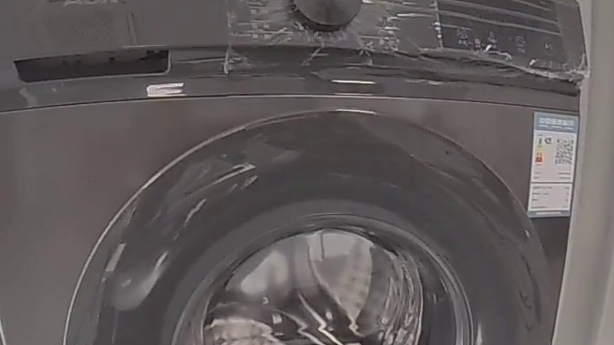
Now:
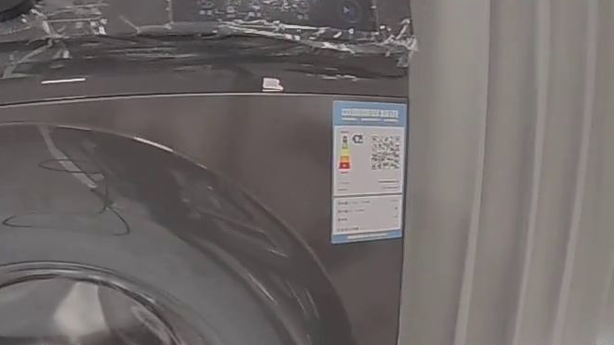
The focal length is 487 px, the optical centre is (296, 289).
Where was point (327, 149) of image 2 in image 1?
[528, 147]
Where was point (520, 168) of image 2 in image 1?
[613, 169]
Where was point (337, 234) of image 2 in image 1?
[531, 211]
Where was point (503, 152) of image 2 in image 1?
[599, 155]
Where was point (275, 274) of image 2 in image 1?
[502, 235]
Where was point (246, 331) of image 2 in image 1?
[474, 277]
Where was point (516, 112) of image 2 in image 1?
[611, 120]
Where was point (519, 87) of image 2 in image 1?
out of view
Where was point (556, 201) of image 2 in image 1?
out of view
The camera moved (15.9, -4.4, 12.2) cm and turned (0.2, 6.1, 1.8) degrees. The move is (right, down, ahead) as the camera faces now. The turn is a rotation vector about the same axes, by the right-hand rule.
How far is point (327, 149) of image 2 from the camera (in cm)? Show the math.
Same point in image 1: (528, 147)
Lens distortion: too large to triangulate
Estimated depth ≈ 35.8 cm
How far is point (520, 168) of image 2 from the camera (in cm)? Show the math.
Same point in image 1: (613, 169)
Lens distortion: too large to triangulate
Estimated depth ≈ 101.1 cm
